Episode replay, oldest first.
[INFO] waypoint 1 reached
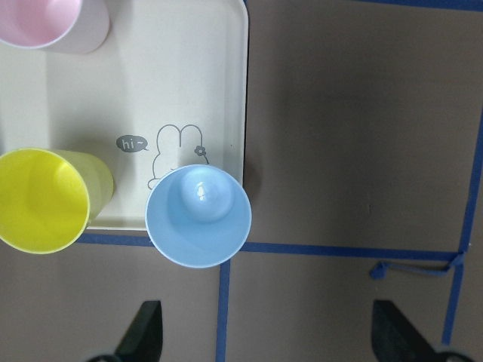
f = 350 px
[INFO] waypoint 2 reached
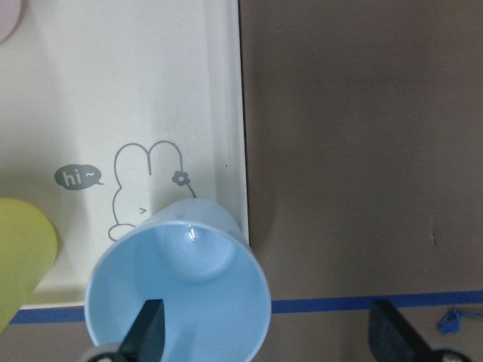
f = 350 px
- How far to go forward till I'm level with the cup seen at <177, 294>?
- Approximately 4.5 centimetres.
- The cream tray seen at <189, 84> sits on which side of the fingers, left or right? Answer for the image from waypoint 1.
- Left.
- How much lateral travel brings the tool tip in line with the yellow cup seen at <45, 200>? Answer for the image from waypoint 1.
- Left by 18.1 centimetres.
